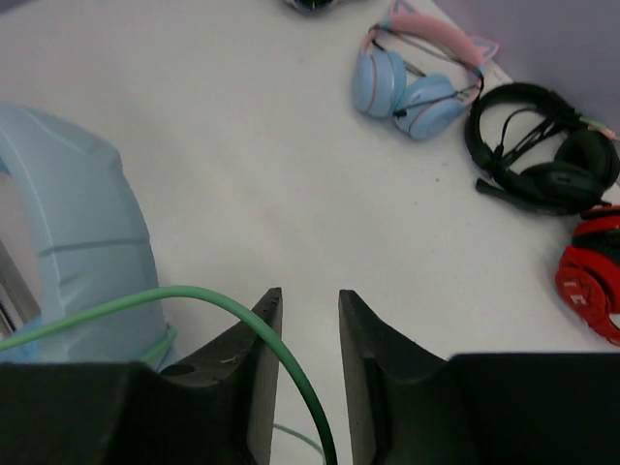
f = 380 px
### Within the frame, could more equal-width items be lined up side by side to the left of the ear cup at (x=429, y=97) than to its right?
yes

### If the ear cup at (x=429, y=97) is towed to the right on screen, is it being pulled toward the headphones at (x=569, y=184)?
yes

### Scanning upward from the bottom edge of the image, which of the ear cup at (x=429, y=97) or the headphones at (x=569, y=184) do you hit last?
the ear cup

